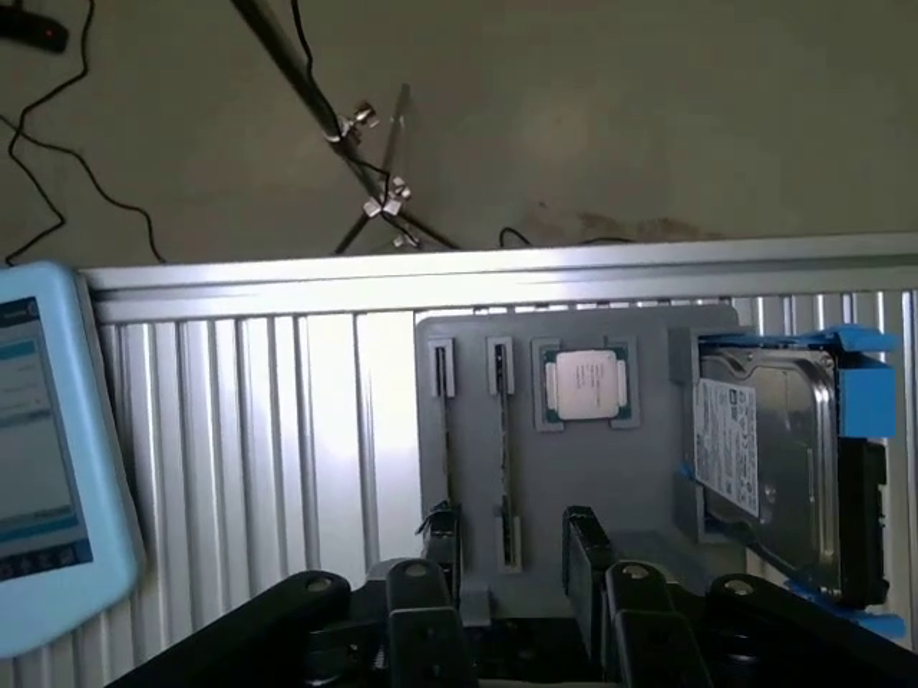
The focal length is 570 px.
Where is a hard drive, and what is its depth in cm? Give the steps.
Position in the image: (792, 488)
Opposite edges: (788, 349), (791, 578)
Size in the image = √((791 − 788)² + (578 − 349)²) = 229 px
Actual size ≈ 9.9 cm
Distance = focal length × actual size / size in the image = 570 × 9.9 / 229 = 24.6 cm
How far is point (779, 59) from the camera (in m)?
1.21
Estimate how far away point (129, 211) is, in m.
1.22
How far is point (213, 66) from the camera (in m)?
1.22
